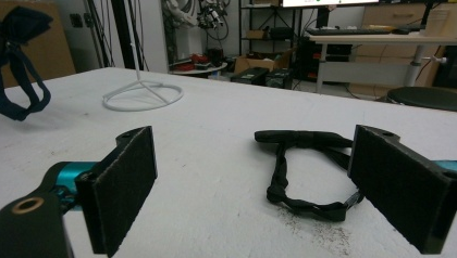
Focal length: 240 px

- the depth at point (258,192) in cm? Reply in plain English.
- I'd say 19.5 centimeters.
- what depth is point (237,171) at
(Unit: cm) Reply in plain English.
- About 22.1 centimeters from the camera.
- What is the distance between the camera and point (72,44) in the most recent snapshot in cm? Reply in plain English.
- Estimated at 212.5 centimeters.
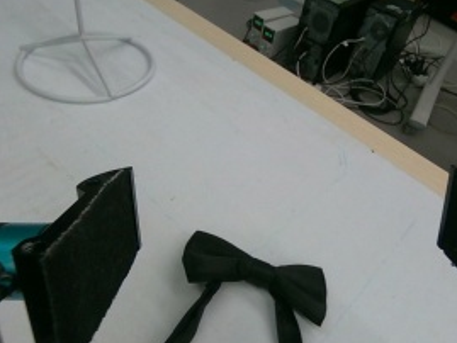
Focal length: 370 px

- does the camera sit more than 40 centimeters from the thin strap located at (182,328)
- No
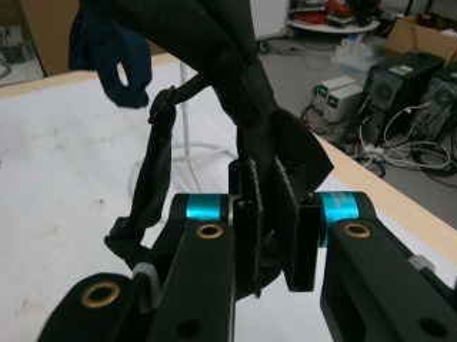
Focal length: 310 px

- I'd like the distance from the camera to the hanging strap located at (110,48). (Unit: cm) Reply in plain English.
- 24.2 centimeters or so.
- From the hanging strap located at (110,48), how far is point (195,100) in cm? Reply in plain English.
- That's roughly 26.9 centimeters.
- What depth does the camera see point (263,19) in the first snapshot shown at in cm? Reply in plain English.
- Maybe 317.0 centimeters.
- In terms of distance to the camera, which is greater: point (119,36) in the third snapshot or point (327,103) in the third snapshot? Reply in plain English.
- It's point (327,103) in the third snapshot.
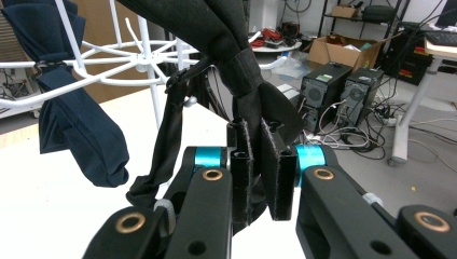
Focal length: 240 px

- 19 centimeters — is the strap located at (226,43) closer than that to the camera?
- Yes
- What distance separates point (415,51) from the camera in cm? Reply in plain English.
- It's about 209.4 centimeters away.
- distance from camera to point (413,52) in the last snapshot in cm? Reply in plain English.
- 210.8 centimeters.
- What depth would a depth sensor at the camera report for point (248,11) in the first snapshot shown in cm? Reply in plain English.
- Roughly 322.0 centimeters from the viewpoint.
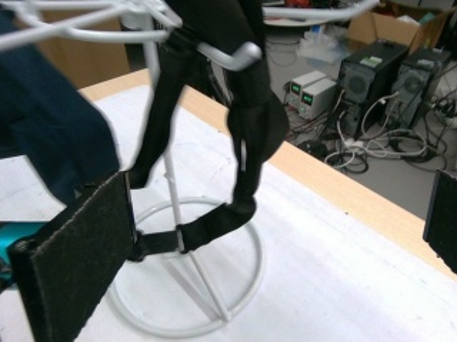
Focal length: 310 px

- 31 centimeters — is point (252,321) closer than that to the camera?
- Yes
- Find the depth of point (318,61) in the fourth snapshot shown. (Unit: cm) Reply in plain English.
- It's about 233.2 centimeters away.
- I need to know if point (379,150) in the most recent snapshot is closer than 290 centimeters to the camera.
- Yes
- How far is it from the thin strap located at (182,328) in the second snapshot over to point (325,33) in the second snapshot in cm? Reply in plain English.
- It comes to 150.6 centimeters.
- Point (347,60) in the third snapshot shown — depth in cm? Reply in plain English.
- Depth: 233.5 centimeters.
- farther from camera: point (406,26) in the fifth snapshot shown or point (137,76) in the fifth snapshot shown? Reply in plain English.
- The farther one is point (406,26) in the fifth snapshot shown.
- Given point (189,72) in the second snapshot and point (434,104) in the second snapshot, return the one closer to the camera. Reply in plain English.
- Going with point (189,72) in the second snapshot.
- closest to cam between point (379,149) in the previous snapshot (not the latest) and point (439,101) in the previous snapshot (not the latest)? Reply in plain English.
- Point (379,149) in the previous snapshot (not the latest) is the nearer one.
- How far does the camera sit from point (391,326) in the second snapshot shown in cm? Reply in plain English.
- Close to 23.8 centimeters.
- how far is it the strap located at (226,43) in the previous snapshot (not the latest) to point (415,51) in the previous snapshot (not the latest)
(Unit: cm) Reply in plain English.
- Around 270.3 centimeters.
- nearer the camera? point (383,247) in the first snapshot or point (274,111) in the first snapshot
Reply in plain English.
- Point (383,247) in the first snapshot is nearer the lens.
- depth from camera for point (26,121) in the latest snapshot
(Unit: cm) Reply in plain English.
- Roughly 15.2 centimeters.
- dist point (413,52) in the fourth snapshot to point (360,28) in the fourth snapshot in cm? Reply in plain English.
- Looks like 69.2 centimeters.
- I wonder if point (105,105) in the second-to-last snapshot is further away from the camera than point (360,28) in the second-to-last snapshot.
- No
